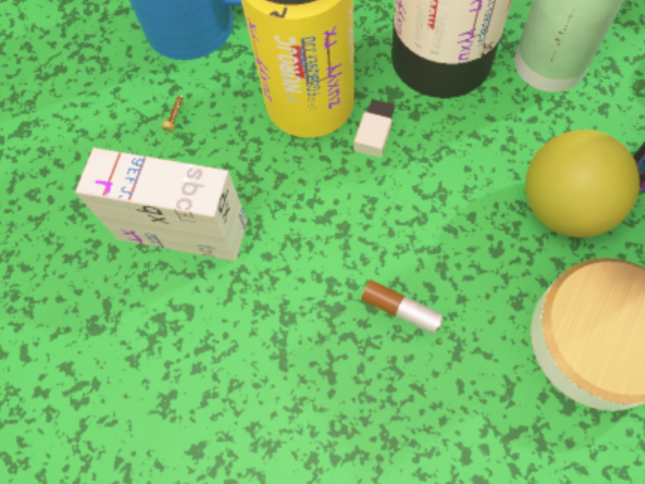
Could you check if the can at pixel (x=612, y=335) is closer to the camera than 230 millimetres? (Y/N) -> N
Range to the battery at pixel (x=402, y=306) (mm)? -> 388 millimetres from the camera.
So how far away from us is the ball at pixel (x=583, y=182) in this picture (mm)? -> It's roughly 360 millimetres from the lens.
